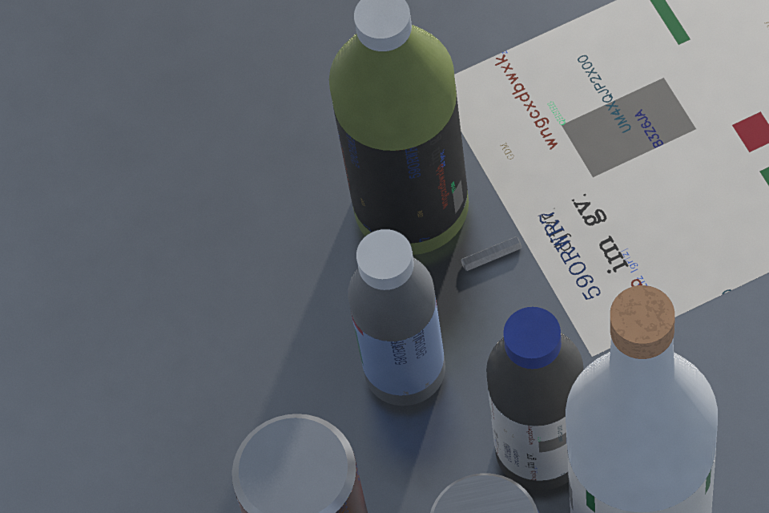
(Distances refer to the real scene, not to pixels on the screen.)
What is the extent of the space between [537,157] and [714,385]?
18.4cm

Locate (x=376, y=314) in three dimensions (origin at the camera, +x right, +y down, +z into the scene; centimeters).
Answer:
(-0.4, 3.2, 145.5)

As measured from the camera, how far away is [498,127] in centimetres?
163.1

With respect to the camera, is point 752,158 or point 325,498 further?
point 752,158

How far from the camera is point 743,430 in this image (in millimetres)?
1527

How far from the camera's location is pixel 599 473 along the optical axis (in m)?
1.322

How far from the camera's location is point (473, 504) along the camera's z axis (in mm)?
1374

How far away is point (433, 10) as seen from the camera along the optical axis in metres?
1.674

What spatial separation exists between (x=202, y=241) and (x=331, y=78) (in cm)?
17.9

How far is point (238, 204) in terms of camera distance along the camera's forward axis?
5.321ft

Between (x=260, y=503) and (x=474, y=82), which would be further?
(x=474, y=82)

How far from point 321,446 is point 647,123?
0.340 meters

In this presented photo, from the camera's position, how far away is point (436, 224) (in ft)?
5.156

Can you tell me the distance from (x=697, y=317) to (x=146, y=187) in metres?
0.345

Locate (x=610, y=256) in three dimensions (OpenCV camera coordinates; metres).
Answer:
(0.134, 0.000, 1.585)

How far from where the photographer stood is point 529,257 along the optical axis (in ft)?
5.214
